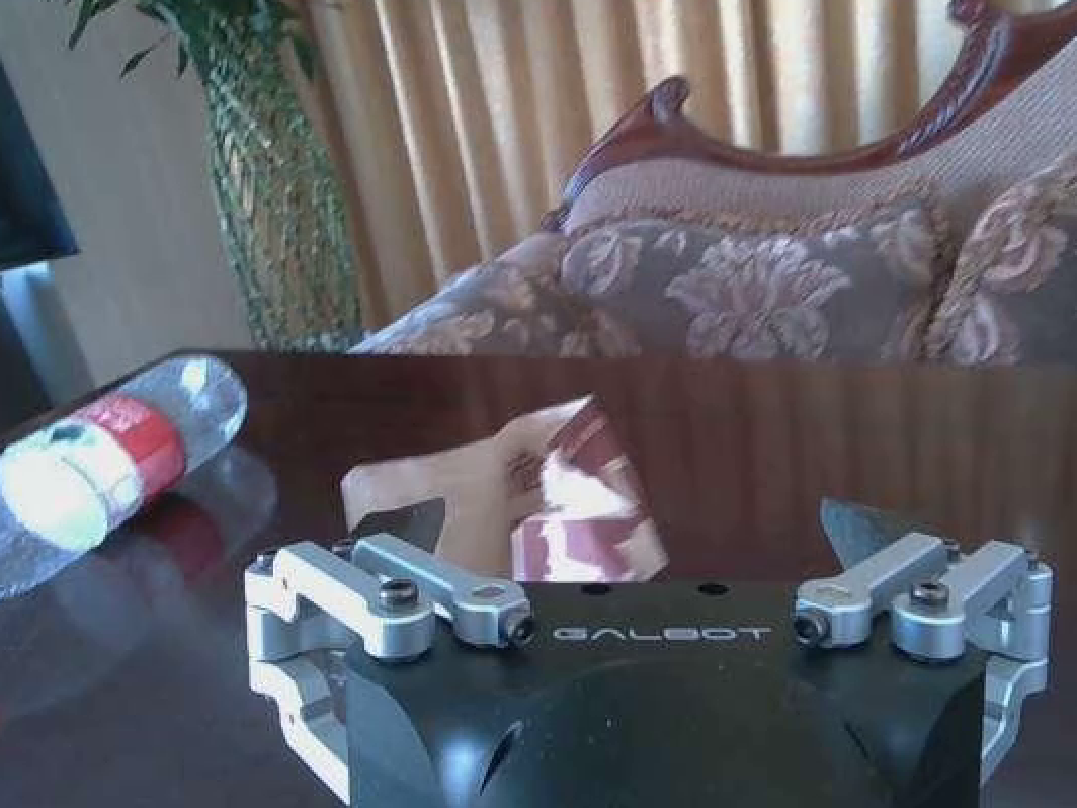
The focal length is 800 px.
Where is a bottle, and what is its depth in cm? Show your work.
Pixel: (100, 466)
Endpoints: (53, 424), (120, 525)
Size in pixels = sqrt((120 - 53)^2 + (525 - 424)^2) = 121 px
Real size ≈ 6.0 cm
Depth = focal length * real size / size in pixels = 800 * 6.0 / 121 = 39.7 cm
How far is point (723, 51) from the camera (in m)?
2.080
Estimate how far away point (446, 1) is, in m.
2.308
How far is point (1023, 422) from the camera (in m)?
0.358
